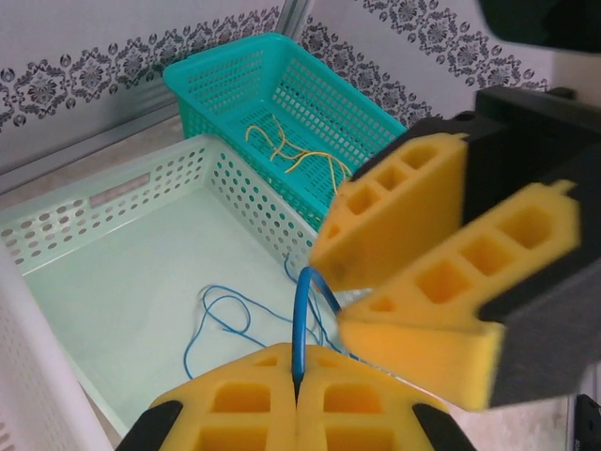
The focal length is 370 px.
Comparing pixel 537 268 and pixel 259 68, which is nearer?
pixel 537 268

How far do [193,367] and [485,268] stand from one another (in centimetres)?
33.2

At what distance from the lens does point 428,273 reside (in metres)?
0.09

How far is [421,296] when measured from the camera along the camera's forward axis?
0.286 ft

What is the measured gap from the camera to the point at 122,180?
0.36 m

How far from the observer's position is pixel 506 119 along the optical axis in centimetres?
12.0

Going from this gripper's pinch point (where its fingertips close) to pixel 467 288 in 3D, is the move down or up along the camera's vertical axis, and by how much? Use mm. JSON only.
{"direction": "up", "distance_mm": 21}

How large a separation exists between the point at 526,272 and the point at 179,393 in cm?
7.3

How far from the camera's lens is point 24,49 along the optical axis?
1.145ft

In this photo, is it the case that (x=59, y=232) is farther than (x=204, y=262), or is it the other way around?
(x=204, y=262)

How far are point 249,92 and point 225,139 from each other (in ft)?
0.69

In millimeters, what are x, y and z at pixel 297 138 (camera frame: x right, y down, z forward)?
(5, -149, 615)

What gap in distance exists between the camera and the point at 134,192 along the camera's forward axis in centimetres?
39.0

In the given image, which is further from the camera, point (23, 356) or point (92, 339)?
point (92, 339)

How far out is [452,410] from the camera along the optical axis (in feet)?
1.46

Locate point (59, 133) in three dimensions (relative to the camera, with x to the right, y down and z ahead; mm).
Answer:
(-288, -116, 449)

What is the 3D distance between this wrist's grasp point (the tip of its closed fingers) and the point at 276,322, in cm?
33.5

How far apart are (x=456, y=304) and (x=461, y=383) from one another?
2.0cm

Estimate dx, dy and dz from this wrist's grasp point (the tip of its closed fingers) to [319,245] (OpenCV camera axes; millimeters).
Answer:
(7, -29, 25)

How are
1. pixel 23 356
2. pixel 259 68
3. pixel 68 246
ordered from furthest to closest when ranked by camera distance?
pixel 259 68, pixel 68 246, pixel 23 356

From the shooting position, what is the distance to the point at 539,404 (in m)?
0.50

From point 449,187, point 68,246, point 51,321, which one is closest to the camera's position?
point 449,187

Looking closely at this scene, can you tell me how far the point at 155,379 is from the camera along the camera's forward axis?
34.1 cm

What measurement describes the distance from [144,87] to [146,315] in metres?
0.33

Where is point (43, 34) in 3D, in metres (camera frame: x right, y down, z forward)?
(-0.242, -0.188, 0.353)

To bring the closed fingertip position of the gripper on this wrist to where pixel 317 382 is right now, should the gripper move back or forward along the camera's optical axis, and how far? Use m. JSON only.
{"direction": "back", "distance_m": 0.022}

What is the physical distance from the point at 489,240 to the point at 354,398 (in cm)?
4.8
